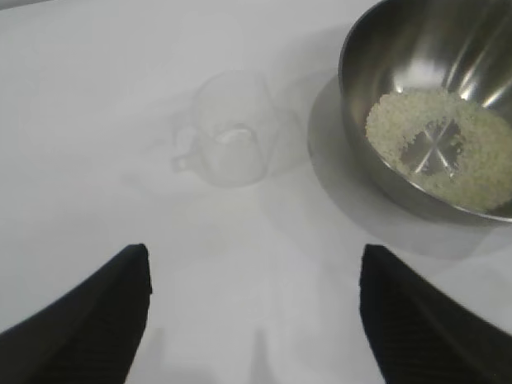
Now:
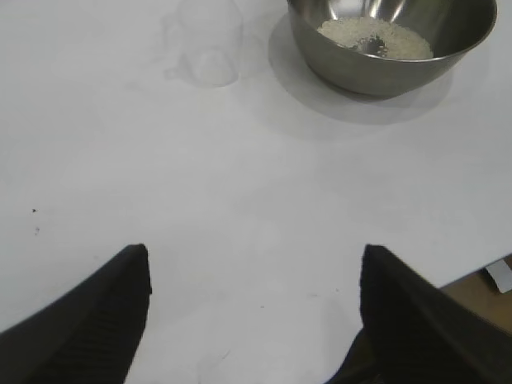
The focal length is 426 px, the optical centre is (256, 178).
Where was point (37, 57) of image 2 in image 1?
[16, 129]
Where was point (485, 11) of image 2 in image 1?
out of view
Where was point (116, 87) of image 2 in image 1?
[110, 180]
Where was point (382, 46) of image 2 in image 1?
[458, 135]
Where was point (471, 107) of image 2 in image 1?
out of view
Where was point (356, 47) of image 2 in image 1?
[423, 134]
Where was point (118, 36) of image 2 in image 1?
[120, 102]
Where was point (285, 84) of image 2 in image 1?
[327, 187]
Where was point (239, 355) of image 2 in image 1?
out of view
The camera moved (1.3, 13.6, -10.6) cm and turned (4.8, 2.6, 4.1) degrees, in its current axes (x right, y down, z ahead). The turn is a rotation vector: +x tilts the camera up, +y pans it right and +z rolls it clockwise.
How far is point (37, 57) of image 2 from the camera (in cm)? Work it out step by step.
Match in image 1: (16, 129)
Lens distortion: small
With the camera's turn undone = (16, 129) rotated by (-4.8, -2.6, -4.1) degrees = (-11, 182)
Disparity in y = 182 - 57 = 125 px
Pixels from centre = 182 - 178 = 4 px
Depth = (focal length · move down - pixels from centre · move ahead) / disparity = (426 · 13.6 - 4 · (-10.6)) / 125 = (5793.6 - (-42.4)) / 125 = 5836 / 125 = 46.7 cm
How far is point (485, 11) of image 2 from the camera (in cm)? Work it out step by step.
Match in image 1: out of view, so can't triangulate
Depth by eye ≈ 41.0 cm
